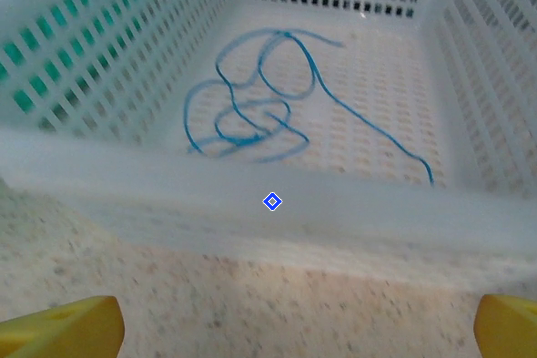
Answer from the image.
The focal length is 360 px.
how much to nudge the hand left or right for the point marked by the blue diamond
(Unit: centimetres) Left: 0.6 centimetres.
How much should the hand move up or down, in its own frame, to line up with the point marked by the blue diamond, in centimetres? Up: 3.4 centimetres.
